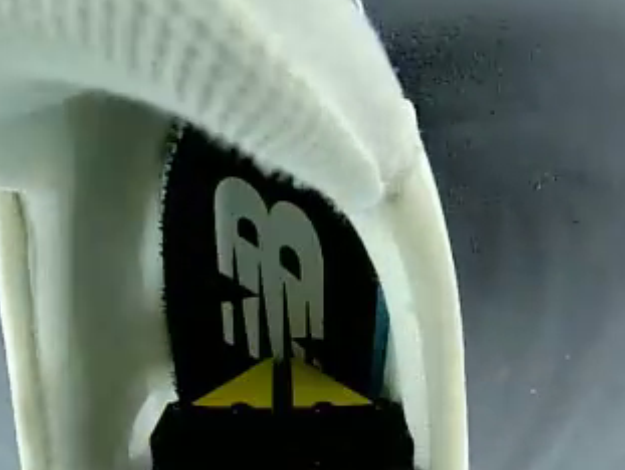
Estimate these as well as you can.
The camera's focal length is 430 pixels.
the black insole located at column 258, row 260 camera distance: 10.5 centimeters
depth reading for pixel column 565, row 71: 12.4 centimeters
the black insole located at column 258, row 260 → pixel column 272, row 306 length: 1.2 centimeters
depth to pixel column 272, row 306: 10.7 centimeters
